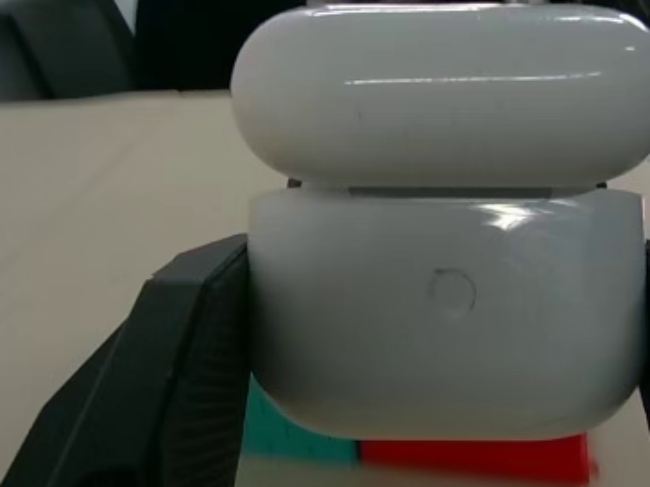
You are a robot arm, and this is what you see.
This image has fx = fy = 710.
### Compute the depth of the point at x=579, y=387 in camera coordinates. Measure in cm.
8.2 cm

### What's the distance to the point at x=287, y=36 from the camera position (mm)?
85 mm

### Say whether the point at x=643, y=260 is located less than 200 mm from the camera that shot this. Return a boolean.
True

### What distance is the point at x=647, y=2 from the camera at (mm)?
199 mm

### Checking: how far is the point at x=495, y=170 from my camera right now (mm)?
82 mm

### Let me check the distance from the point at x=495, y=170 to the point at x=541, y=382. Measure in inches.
1.0 in

